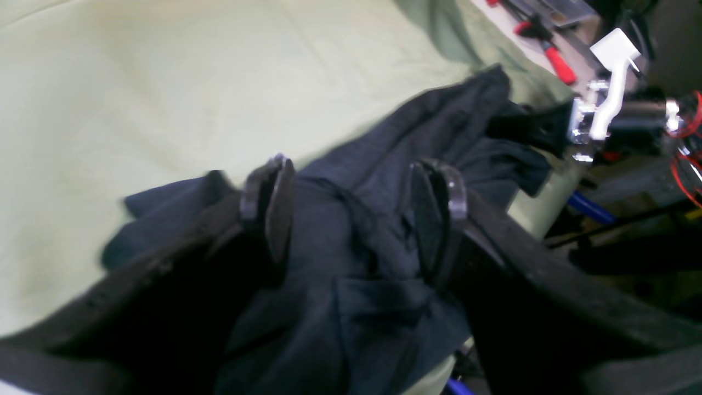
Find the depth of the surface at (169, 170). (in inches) 8.9 in.
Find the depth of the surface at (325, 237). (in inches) 9.4 in.
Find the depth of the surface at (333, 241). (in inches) 9.5 in.
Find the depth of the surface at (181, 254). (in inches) 2.5 in.
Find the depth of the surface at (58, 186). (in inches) 7.9 in.
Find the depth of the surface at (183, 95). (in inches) 10.1 in.
